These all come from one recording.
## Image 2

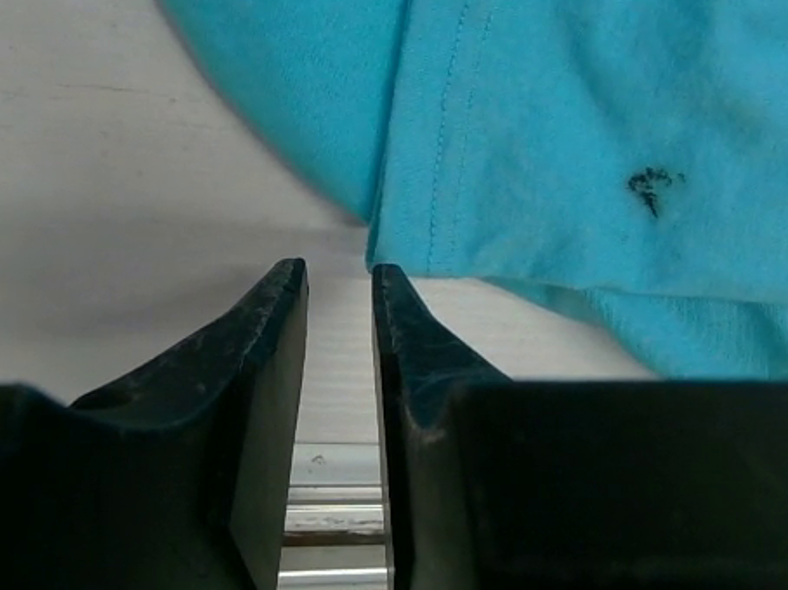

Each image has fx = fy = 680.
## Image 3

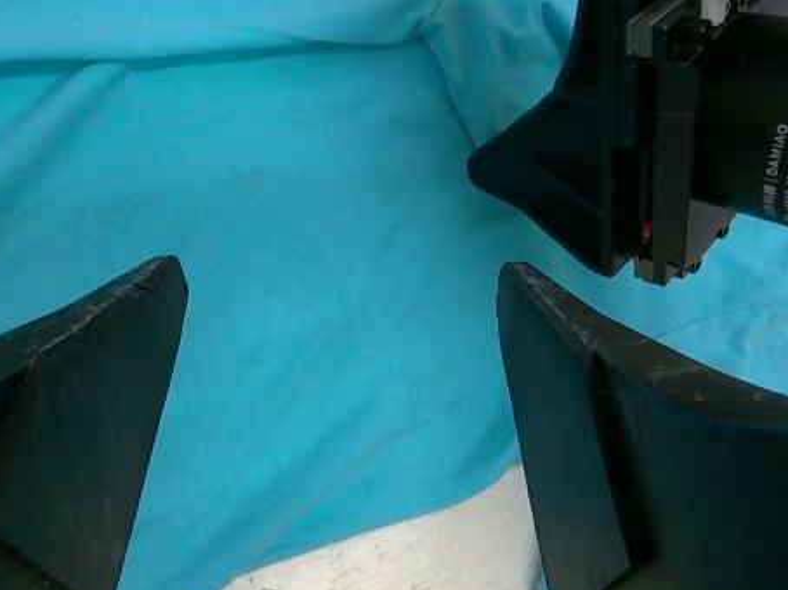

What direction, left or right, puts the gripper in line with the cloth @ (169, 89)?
Left.
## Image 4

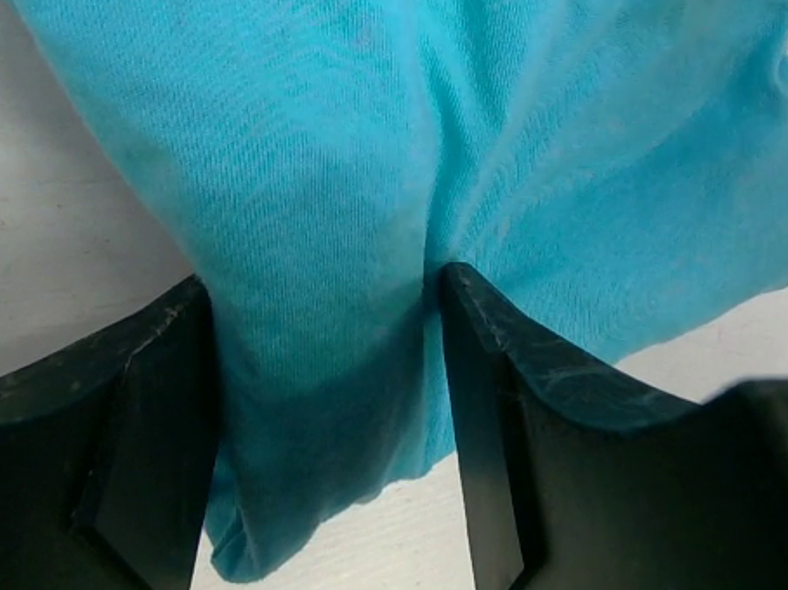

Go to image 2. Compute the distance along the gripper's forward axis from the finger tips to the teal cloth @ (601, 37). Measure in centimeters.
Roughly 4.2 centimetres.
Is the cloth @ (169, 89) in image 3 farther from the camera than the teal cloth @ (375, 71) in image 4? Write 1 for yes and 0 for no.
1
